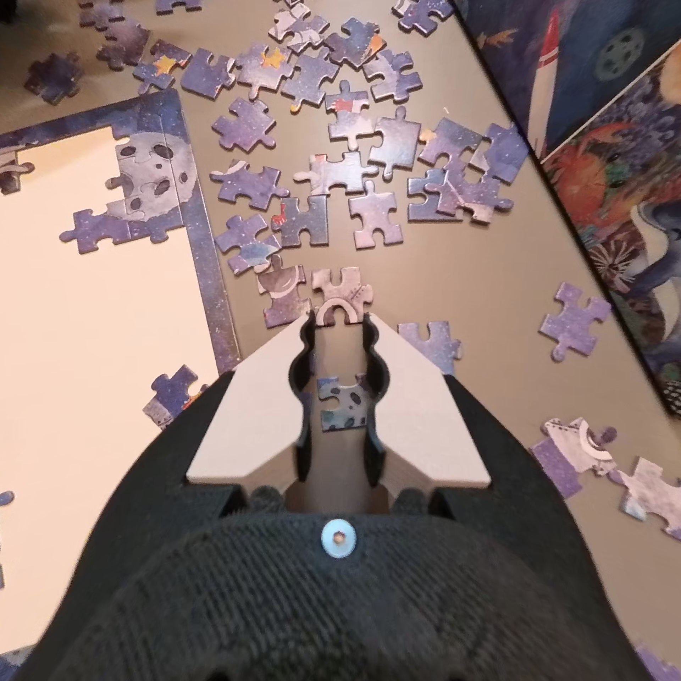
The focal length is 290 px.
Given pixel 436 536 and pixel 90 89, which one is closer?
pixel 436 536

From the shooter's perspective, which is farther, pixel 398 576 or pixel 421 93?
pixel 421 93

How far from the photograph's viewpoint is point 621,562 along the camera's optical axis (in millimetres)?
133

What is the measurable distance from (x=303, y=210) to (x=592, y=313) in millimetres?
168

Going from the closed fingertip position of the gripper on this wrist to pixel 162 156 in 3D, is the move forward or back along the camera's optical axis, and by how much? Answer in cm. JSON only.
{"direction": "forward", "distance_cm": 2.3}

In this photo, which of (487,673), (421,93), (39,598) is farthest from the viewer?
(421,93)

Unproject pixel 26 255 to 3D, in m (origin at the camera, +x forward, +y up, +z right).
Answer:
(0.169, 0.050, -0.185)

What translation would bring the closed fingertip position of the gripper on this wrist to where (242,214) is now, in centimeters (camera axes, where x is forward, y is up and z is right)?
(1.7, 6.0, -5.8)

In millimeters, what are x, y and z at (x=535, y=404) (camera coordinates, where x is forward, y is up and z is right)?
(146, -33, 100)

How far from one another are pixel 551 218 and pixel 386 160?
0.10 m

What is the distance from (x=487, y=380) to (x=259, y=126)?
0.20 metres

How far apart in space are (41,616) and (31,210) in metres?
0.22

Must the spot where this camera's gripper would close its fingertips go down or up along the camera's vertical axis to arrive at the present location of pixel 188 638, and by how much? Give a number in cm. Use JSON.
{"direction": "down", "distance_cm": 5.6}

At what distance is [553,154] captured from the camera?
0.512ft

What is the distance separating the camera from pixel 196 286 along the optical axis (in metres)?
0.16

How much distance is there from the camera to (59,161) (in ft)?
0.59

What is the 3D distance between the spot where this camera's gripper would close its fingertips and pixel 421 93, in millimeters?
151

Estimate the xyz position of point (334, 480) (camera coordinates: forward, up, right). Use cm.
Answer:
(14.3, -7.0, -0.3)

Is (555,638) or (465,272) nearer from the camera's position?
(555,638)

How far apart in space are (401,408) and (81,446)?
0.563 feet

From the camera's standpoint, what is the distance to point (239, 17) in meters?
0.19

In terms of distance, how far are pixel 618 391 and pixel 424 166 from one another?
16.0 centimetres

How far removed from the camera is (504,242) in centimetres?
16.1

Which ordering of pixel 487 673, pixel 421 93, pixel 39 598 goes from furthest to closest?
pixel 421 93, pixel 39 598, pixel 487 673

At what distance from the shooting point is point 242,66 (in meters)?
0.18

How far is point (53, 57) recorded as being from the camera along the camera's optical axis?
19.1cm

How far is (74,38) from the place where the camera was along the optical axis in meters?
0.19
